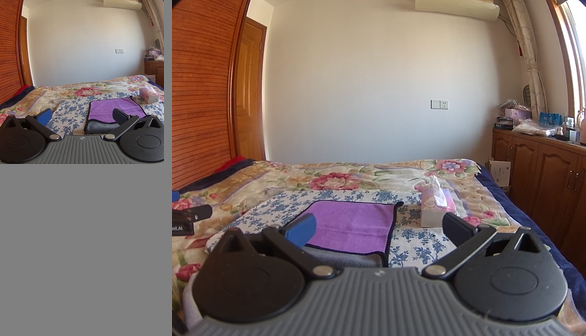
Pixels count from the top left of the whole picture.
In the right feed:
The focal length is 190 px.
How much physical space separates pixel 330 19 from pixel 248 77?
1.103 meters

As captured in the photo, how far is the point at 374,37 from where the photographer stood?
63.53 inches

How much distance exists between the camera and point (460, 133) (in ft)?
5.877

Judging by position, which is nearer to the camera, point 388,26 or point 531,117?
point 531,117

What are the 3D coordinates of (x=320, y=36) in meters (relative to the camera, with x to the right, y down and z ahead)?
(-0.652, -1.443, 1.640)

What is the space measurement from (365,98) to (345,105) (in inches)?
8.34

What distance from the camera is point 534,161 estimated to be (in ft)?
3.439

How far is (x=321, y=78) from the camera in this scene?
1.774m

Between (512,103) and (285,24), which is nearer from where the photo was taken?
(512,103)

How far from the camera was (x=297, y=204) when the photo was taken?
63.2 centimetres

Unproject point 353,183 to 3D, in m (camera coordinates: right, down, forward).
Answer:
(-0.128, 0.069, 0.910)

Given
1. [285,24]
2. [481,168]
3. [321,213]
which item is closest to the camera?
[321,213]

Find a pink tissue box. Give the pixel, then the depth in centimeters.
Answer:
(434, 209), 47.1 centimeters

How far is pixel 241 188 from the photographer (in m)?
0.747

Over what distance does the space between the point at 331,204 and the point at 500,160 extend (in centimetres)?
164.6

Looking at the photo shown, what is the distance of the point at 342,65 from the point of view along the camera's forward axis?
172.4cm

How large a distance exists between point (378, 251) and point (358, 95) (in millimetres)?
1710

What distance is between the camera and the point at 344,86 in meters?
1.784
